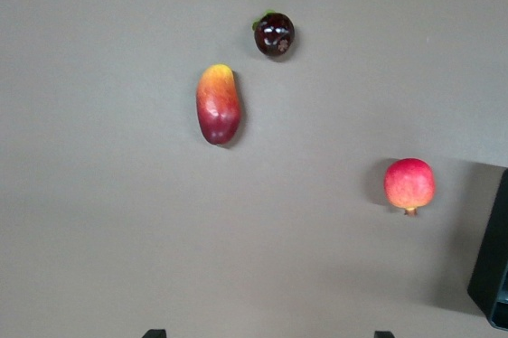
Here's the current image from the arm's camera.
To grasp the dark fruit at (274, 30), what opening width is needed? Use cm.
6.1 centimetres

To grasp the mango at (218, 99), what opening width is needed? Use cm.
6.5 centimetres

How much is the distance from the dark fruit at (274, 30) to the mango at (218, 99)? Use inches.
5.1 inches

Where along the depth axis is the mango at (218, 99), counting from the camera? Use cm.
52.6 centimetres

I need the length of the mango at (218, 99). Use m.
0.116 metres

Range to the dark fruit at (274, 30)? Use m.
0.507 metres

